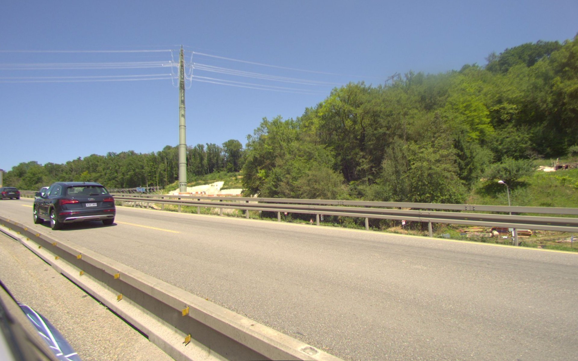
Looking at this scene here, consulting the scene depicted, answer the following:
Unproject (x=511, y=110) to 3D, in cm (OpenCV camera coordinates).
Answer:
(4175, -1237, 5530)

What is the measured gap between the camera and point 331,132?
230 ft

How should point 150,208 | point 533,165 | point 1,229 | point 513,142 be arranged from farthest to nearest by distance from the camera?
point 513,142
point 533,165
point 150,208
point 1,229

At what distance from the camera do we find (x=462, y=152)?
45131 mm

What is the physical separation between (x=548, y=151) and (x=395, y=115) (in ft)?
82.8

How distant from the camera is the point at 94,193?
971cm

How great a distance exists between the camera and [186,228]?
34.2 ft

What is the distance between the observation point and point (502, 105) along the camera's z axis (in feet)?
183

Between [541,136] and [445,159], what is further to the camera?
[541,136]

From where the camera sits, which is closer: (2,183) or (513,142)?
(2,183)

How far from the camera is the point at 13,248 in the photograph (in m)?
7.11

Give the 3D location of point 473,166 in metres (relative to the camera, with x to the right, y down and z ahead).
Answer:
(27.85, -1.89, 44.29)

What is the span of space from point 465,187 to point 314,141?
3163cm

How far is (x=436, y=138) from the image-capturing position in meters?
44.5

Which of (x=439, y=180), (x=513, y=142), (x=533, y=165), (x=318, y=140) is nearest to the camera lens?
(x=439, y=180)

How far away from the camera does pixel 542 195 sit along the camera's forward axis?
3971 centimetres

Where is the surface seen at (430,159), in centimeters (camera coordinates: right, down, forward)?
(1944, -257, 3994)

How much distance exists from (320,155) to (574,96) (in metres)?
41.4

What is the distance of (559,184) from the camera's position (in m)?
40.4

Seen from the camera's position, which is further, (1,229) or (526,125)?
(526,125)

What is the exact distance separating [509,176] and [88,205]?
49.9 meters

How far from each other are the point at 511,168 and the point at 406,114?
67.7 ft

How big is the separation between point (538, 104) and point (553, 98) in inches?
213
